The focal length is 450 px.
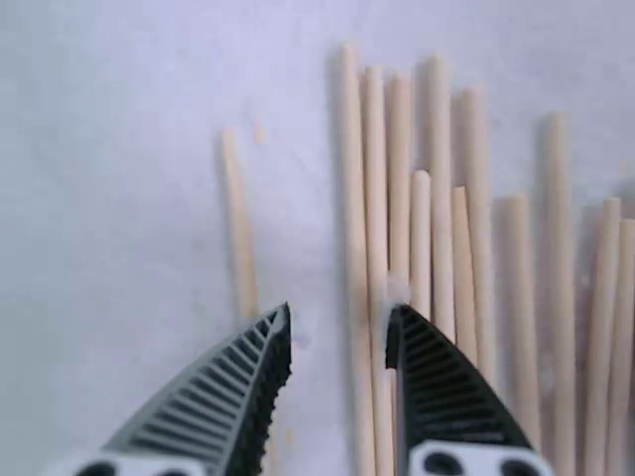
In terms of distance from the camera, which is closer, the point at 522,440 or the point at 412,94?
the point at 522,440

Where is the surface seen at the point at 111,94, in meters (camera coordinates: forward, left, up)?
(0.131, 0.060, 0.042)

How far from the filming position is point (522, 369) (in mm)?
136

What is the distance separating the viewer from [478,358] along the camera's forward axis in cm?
13.6

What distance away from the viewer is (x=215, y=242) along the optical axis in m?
0.14

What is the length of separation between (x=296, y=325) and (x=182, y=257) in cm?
4.1

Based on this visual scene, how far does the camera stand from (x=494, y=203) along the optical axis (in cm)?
13.0

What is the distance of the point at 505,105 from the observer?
12.7 centimetres

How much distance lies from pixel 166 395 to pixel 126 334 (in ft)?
0.19

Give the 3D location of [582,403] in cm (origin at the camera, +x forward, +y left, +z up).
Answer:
(13.8, -8.1, -5.0)

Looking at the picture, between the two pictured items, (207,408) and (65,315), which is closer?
(207,408)

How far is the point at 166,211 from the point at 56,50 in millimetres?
56

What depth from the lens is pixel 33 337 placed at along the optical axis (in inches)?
5.60

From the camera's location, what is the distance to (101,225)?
0.14m

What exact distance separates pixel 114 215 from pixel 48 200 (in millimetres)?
21

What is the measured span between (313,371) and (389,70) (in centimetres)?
9.2

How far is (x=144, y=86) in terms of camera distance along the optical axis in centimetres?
13.0

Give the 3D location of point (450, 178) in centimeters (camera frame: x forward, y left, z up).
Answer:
(13.0, -3.8, 1.8)

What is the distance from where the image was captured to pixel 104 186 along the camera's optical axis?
5.30 inches
